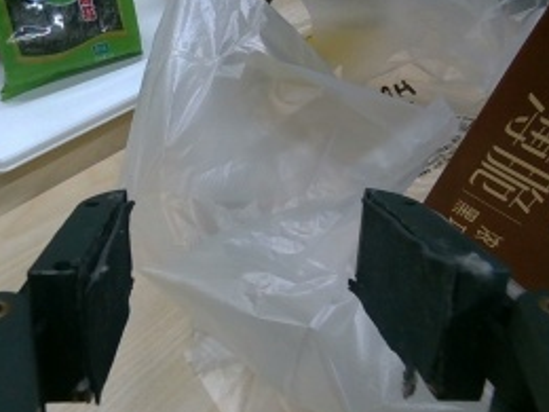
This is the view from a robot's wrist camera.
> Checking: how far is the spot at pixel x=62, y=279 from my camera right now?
Estimated at 66 millimetres.
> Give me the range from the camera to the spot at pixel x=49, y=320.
The depth is 67 millimetres.
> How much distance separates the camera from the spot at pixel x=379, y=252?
Somewhere near 94 millimetres.
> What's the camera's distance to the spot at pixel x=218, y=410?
That's 188 millimetres.
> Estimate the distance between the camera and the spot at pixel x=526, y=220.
It's 164 millimetres away.
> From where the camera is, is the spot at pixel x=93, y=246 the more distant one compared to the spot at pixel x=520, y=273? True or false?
false
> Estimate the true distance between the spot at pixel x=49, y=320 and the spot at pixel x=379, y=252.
It's about 62 millimetres.
